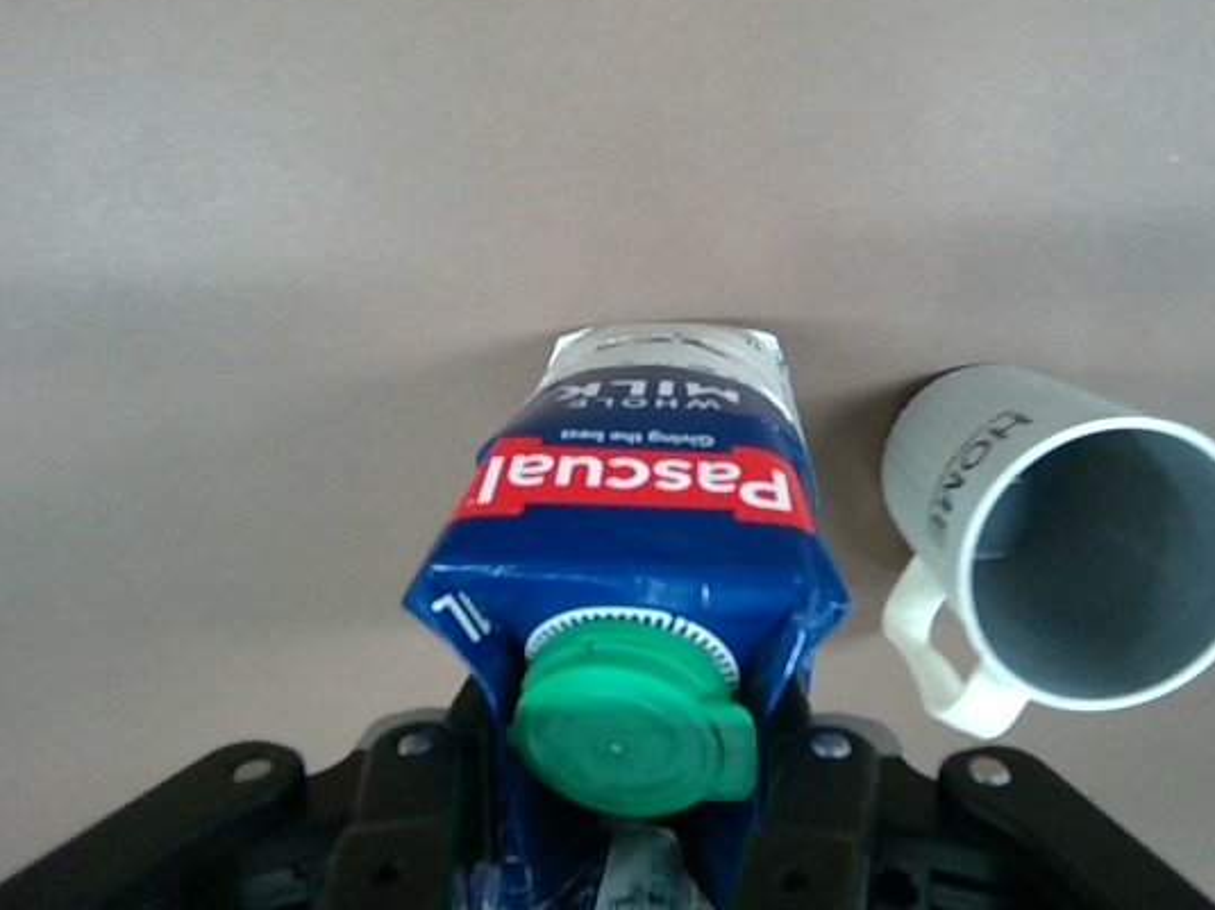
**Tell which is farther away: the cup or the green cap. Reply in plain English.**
The cup is the farther one.

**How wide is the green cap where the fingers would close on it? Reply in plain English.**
Best guess: 32 millimetres.

